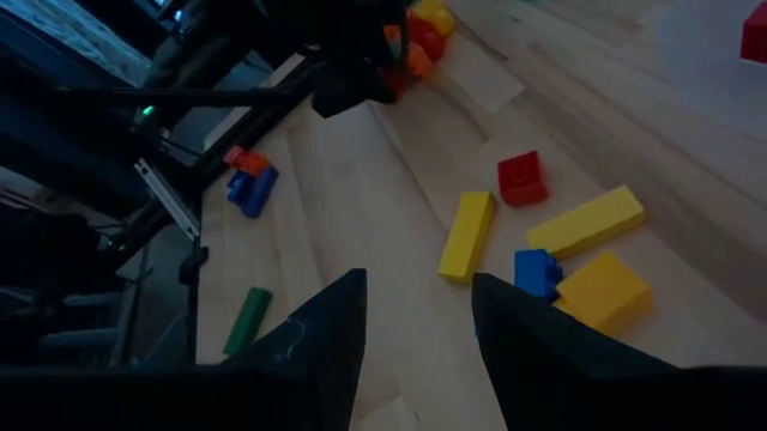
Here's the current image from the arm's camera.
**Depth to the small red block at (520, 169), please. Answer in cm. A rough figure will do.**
Looks like 30 centimeters.

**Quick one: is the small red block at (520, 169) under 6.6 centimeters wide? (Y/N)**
Y

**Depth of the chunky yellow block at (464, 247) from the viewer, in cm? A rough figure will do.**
Approximately 30 centimeters.

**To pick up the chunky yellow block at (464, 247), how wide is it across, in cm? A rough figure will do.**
Roughly 3 centimeters.

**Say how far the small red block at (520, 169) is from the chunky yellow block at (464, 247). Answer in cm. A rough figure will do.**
It comes to 7 centimeters.

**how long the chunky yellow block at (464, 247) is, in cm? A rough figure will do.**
Around 8 centimeters, longest side.

